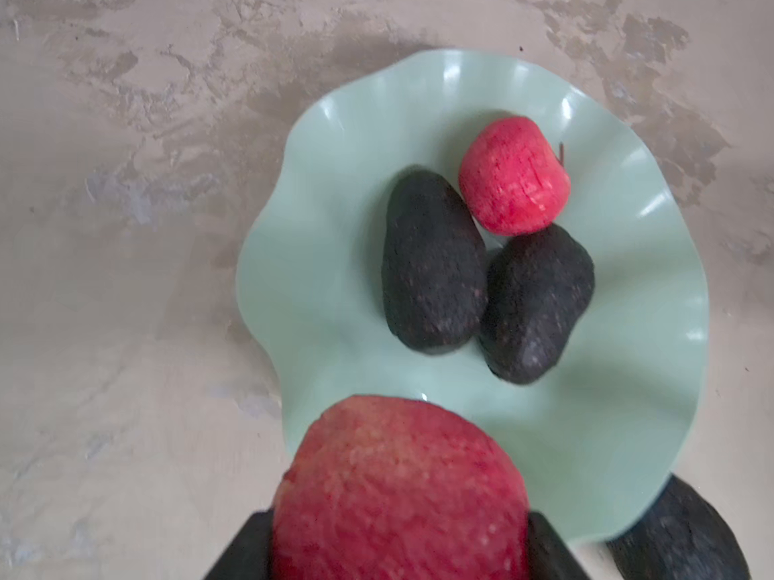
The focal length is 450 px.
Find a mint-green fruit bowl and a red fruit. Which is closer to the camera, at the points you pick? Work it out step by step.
Mint-green fruit bowl: pixel (592, 428), depth ≈ 23.9 cm
Red fruit: pixel (400, 501), depth ≈ 8.2 cm
Comparison: 8.2 < 23.9
Answer: red fruit
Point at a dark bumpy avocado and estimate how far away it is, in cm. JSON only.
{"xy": [677, 557], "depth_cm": 21.2}
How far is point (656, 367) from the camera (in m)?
0.243
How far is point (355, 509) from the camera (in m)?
0.082
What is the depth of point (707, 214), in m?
0.329
